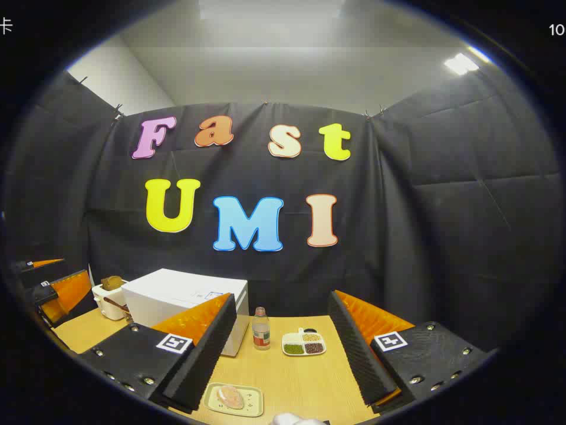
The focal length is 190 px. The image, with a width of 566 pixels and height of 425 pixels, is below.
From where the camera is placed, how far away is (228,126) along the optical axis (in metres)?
0.900

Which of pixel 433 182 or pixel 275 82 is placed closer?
pixel 433 182

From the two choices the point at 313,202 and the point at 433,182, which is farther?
the point at 313,202

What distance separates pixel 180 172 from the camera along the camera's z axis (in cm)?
85.3

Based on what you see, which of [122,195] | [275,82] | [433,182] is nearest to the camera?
[433,182]

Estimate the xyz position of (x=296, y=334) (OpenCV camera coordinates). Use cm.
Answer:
(5.3, 53.0, 58.7)

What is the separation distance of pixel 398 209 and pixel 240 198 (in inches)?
29.78

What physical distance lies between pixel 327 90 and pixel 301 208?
192.4 cm

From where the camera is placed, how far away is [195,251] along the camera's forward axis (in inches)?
33.50

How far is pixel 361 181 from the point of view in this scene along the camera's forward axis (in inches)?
37.33

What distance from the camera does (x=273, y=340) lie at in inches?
22.12

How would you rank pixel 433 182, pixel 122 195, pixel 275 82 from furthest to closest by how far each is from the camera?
pixel 275 82 → pixel 122 195 → pixel 433 182

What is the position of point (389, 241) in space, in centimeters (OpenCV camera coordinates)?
(49.8, 15.2, 77.6)

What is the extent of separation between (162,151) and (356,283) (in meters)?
1.334

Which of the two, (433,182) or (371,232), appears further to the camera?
(371,232)

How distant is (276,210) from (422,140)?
0.800m

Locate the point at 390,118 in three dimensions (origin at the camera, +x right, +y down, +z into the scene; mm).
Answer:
(585, -583, 794)

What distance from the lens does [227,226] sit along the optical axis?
884mm

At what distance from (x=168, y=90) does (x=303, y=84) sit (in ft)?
5.889

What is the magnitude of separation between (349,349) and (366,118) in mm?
1295

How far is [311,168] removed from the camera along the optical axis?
0.951 m

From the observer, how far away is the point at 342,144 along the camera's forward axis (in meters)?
0.976

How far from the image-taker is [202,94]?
6.245 ft
